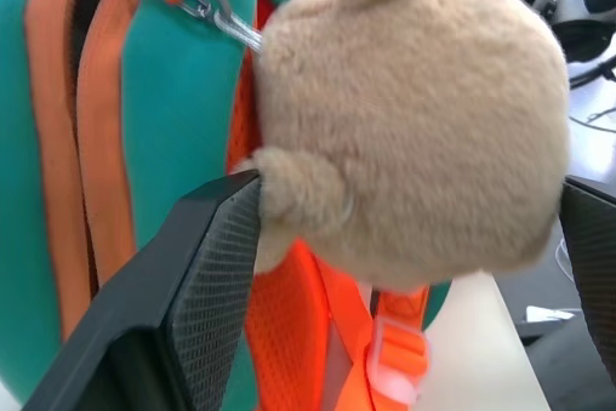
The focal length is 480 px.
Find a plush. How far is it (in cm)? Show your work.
Position in the image: (411, 81)
Edges: (256, 93), (566, 133)
Apparent size = √((566 - 256)² + (133 - 93)²) = 313 px
Real size ≈ 6.6 cm
Depth = focal length × real size / apparent size = 480 × 6.6 / 313 = 10.1 cm
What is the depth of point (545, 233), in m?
0.097
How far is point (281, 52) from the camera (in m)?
0.103
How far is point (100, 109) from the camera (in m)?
0.103
